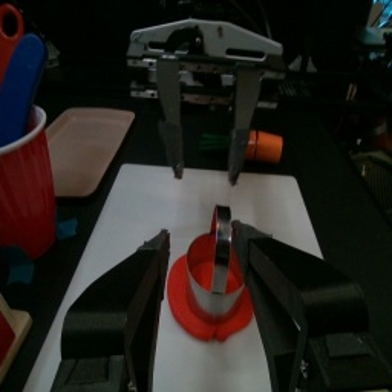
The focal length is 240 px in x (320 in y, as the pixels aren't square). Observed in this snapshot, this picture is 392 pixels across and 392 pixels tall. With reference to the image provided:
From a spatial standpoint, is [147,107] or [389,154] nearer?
[147,107]

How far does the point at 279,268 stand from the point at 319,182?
0.314 m

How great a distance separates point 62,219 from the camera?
0.984 ft

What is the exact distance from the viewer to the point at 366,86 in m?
0.584

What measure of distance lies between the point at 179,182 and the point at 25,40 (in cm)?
21.0

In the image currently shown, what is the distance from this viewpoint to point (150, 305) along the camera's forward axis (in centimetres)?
11.0

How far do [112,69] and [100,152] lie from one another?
317 mm

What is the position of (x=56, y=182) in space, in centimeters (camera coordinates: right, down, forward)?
(-20.2, -1.5, 34.2)

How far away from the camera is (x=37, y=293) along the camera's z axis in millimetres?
235

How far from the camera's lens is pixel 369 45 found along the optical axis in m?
0.686

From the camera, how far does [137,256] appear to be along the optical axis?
107mm

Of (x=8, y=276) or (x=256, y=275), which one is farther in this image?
(x=8, y=276)

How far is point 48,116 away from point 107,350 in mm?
516

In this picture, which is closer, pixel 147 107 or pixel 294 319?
pixel 294 319

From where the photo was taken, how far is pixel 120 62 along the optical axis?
638mm

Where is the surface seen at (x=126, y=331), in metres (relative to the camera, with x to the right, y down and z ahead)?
(-0.020, 0.030, 0.070)

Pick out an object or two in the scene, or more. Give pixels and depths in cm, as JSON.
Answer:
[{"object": "cutter", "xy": [224, 262], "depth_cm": 17.4}]

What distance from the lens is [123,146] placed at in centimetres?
41.2
